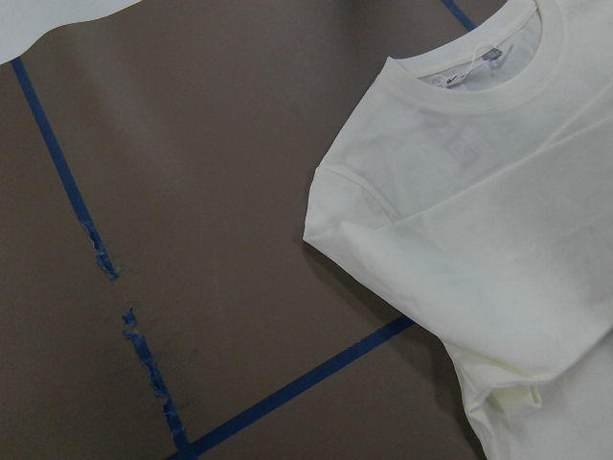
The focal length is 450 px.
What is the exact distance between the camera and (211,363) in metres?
0.33

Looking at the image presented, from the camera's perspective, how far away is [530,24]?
43.0cm

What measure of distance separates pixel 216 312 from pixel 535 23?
403mm

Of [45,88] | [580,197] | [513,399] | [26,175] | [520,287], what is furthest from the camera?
[45,88]

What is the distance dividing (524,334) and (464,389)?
2.32 inches

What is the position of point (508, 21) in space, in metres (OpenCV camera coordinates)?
(0.195, -0.205, 0.431)

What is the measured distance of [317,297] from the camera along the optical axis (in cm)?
34.8

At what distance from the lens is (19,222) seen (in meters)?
0.38

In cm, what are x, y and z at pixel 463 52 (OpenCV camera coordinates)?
(14.7, -17.0, 41.9)

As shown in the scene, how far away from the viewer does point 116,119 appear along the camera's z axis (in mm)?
408

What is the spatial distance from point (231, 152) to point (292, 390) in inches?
8.08

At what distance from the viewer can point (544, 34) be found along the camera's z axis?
424 mm

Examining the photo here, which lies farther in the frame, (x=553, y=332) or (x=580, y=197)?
(x=580, y=197)

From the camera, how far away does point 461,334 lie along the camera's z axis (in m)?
0.32

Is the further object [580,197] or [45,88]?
[45,88]

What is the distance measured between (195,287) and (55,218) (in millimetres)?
139

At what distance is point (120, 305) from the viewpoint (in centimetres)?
35.0

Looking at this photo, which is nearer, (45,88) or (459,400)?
(459,400)

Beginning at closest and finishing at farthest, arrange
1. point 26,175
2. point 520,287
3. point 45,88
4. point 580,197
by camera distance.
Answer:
point 520,287, point 580,197, point 26,175, point 45,88

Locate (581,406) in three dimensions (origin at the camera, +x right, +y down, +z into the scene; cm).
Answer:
(19.6, 12.4, 31.6)

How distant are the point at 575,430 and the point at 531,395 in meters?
0.04

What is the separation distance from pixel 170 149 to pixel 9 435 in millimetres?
252

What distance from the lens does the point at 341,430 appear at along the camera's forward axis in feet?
1.03
